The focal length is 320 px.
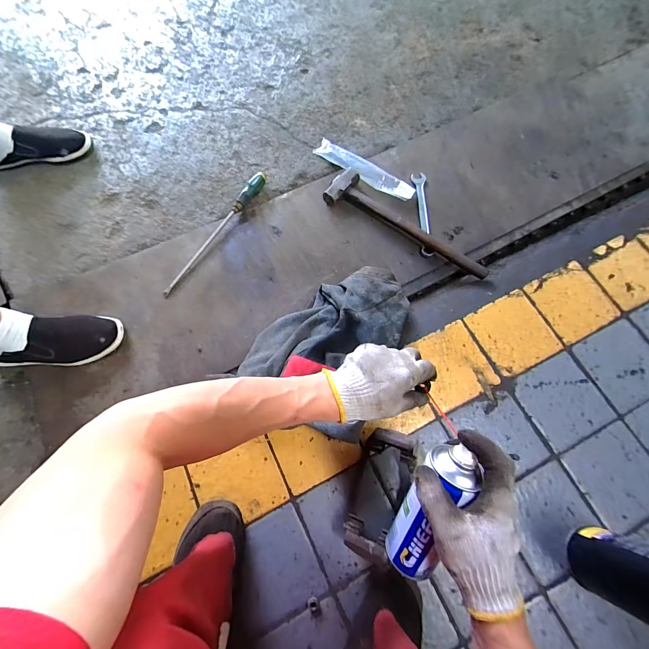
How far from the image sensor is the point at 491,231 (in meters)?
0.774

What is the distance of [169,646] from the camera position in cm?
20.6

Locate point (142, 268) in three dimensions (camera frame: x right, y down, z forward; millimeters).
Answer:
(-422, -129, 745)

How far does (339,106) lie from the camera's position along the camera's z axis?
2.981 ft

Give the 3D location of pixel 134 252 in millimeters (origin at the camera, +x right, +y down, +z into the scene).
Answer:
(-452, -171, 765)

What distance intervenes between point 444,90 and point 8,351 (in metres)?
1.232

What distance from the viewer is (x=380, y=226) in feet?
2.538

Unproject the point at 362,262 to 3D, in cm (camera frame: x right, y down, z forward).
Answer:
(8.7, -14.3, 74.5)

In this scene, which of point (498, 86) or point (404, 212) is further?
point (498, 86)

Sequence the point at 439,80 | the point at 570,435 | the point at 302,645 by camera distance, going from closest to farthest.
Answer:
the point at 302,645
the point at 570,435
the point at 439,80

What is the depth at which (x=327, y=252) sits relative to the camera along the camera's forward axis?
0.764 m

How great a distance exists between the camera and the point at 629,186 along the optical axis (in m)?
0.812

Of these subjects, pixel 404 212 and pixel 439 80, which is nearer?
pixel 404 212

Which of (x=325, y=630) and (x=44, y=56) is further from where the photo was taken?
(x=44, y=56)

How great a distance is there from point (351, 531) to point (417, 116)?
1.010 meters

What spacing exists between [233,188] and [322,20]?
2.160 ft

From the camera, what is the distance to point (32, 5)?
1.001m

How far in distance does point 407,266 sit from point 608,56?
96.1cm

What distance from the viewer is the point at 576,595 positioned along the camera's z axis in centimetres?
52.4

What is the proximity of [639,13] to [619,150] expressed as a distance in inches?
24.61

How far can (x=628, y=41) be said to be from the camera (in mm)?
982

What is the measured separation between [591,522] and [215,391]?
67.3cm

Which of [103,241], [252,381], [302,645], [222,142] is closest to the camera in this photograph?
[252,381]
